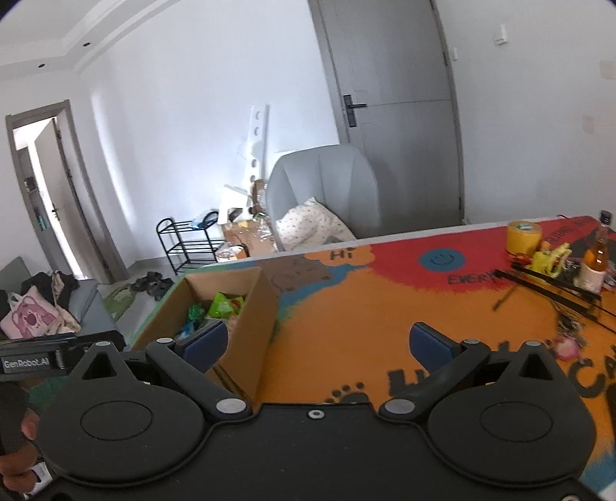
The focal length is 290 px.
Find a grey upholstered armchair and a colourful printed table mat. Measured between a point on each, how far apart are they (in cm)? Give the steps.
Grey upholstered armchair: pixel (323, 181), depth ≈ 121.2 cm
Colourful printed table mat: pixel (366, 328), depth ≈ 43.0 cm
Offset across the image ≈ 42.8 cm
Depth offset = 121.2 - 43.0 = 78.2 cm
Total distance = √(offset across the image² + depth offset²) = √(42.8² + 78.2²) = 89.1 cm
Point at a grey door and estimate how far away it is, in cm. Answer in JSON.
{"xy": [400, 77], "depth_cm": 165.3}
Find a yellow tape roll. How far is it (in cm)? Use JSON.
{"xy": [524, 236], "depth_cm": 46.0}
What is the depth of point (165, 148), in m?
2.113
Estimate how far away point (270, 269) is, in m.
0.659
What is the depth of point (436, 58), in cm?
152.9
